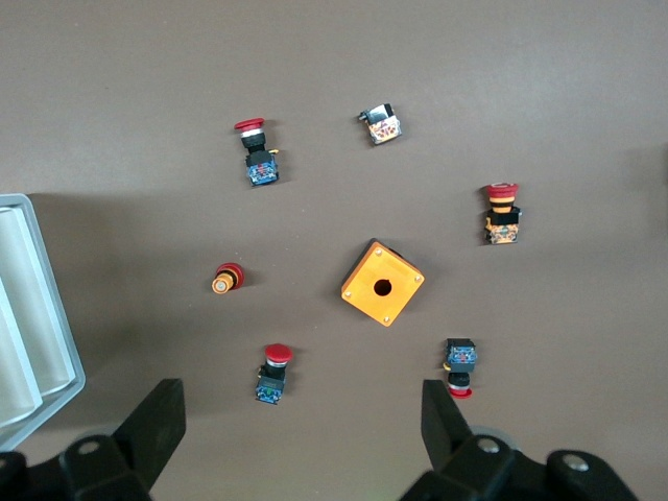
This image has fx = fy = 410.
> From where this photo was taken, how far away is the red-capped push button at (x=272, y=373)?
55 cm.
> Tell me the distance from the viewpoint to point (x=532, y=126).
50 cm.
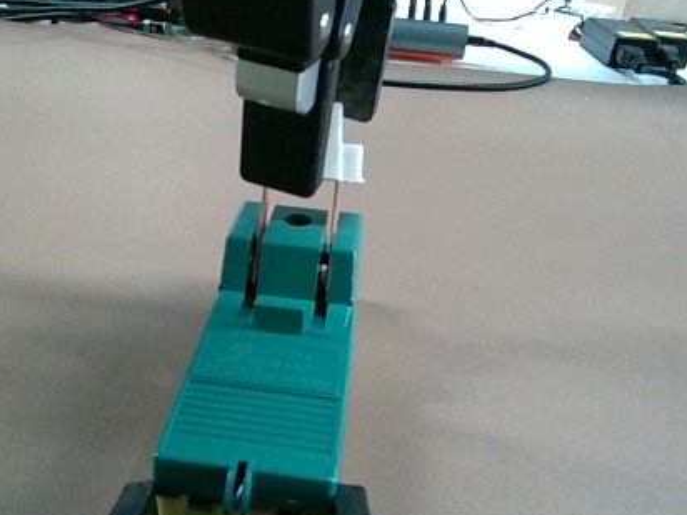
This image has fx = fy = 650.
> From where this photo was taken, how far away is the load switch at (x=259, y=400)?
16 cm.
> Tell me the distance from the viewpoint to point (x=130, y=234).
29 cm.
